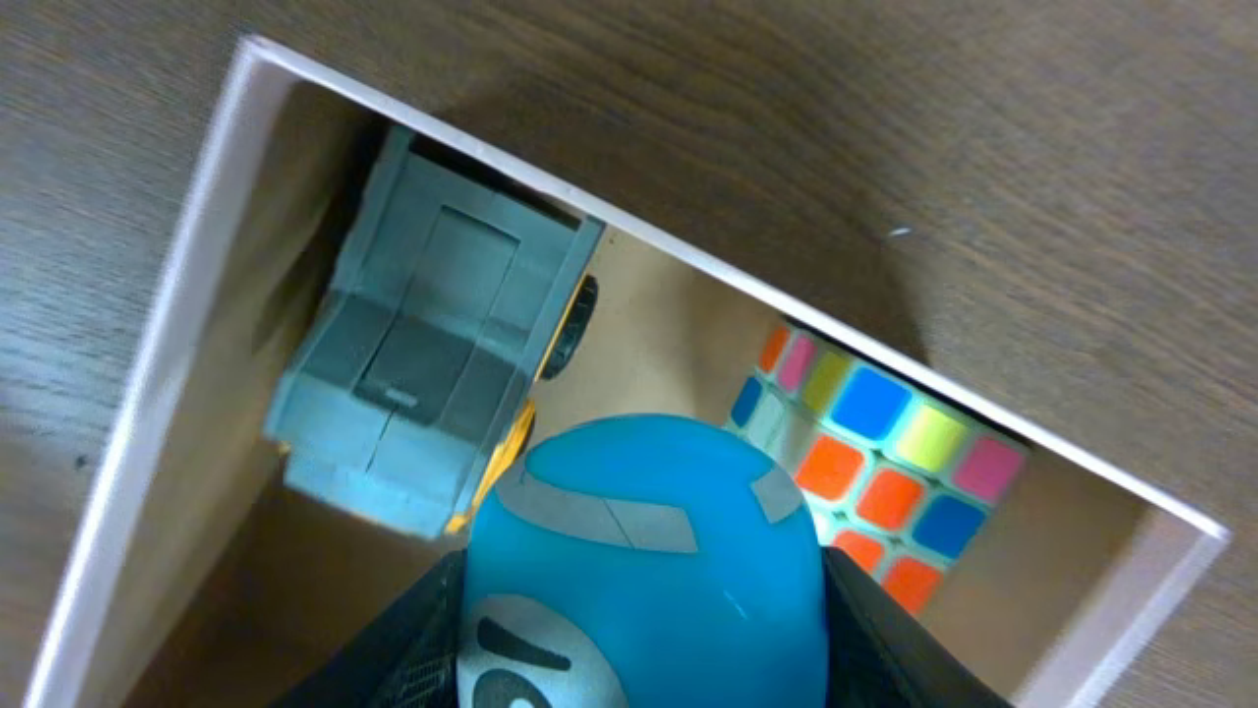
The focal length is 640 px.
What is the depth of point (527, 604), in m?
0.07
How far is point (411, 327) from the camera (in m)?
0.14
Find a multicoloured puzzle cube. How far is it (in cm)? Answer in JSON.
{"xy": [901, 469], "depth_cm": 16.3}
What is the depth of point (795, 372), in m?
0.18
